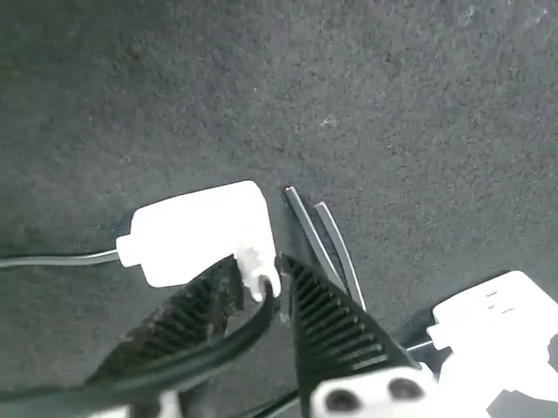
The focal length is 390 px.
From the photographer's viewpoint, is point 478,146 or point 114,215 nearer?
point 114,215

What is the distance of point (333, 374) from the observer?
82mm

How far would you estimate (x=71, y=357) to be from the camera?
17.8cm

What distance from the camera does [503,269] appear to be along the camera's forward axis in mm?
221

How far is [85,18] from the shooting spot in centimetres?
12.1

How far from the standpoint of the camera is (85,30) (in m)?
0.12

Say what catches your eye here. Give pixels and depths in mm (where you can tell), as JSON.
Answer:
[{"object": "white plug", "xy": [196, 233]}, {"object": "white casing", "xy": [497, 326], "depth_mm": 202}]

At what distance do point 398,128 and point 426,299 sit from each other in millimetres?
104

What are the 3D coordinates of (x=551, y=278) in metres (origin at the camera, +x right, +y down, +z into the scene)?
(0.164, 0.044, 0.235)

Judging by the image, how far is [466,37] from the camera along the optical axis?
15.3cm

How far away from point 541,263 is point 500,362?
6.3cm

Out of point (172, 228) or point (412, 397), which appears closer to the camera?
point (412, 397)

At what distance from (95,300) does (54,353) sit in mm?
34

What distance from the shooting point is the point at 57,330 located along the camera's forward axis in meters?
0.17

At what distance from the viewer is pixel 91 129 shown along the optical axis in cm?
13.6

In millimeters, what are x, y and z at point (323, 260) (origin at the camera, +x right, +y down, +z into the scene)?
(23, 26, 180)

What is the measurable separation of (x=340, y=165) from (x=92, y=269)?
0.11 m

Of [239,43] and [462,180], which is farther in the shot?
[462,180]
